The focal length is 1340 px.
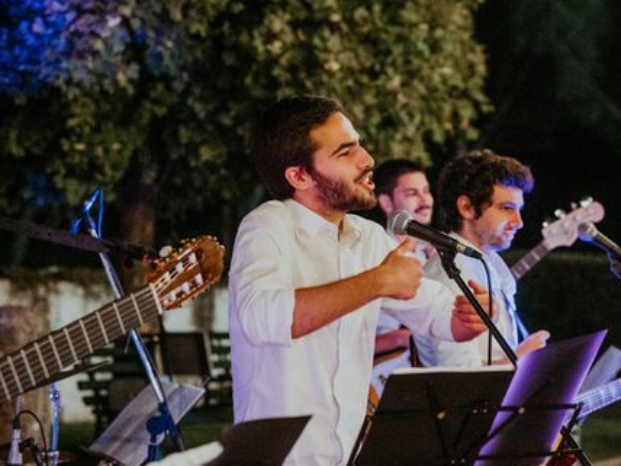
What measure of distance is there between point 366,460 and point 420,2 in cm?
1047

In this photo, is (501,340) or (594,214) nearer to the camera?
(501,340)

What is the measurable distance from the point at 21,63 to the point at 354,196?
8.74 meters

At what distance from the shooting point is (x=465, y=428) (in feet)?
14.5

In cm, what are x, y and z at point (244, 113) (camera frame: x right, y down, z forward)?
(-66, -119, 1347)

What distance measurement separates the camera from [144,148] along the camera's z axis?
14.2 m

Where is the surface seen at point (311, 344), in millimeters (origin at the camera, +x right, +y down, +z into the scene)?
(3, 380, 4575)

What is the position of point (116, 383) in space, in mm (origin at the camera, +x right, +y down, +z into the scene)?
(-1642, 1280, 11480)

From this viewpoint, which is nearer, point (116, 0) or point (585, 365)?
point (585, 365)

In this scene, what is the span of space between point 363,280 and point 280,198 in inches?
27.1

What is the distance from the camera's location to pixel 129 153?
1347 centimetres

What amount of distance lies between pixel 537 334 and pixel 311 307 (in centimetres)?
164

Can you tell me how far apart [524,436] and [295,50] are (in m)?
8.82

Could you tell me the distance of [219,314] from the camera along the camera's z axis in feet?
59.0

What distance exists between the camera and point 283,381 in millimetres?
4524

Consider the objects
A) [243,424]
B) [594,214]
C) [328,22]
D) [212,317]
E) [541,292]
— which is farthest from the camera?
[541,292]

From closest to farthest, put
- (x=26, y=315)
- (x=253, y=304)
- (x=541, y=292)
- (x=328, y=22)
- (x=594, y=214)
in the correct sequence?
(x=253, y=304), (x=594, y=214), (x=26, y=315), (x=328, y=22), (x=541, y=292)

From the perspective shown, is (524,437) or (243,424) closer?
(243,424)

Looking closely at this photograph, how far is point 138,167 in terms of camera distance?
48.3ft

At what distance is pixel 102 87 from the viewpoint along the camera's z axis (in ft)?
43.4

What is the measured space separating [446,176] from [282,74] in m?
6.50

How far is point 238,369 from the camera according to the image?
4.63 metres

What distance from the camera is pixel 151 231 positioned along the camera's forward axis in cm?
1542
